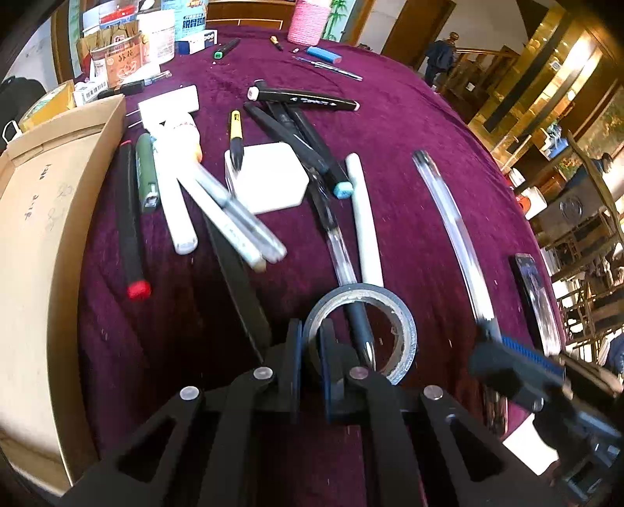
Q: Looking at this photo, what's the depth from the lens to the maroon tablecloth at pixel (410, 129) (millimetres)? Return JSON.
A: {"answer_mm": 286}
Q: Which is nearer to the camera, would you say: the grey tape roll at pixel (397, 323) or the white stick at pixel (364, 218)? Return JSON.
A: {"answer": "grey tape roll"}
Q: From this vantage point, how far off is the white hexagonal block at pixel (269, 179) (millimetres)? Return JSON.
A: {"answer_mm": 145}
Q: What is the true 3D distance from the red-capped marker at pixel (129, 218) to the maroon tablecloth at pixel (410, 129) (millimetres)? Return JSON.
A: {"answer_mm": 350}
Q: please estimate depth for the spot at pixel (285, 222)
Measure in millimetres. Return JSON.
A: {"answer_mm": 162}
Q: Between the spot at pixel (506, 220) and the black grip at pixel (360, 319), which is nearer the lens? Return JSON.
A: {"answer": "black grip at pixel (360, 319)"}
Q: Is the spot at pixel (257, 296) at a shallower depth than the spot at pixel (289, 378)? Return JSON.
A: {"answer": false}
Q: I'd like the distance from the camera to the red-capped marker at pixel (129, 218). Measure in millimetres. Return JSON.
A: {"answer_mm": 120}
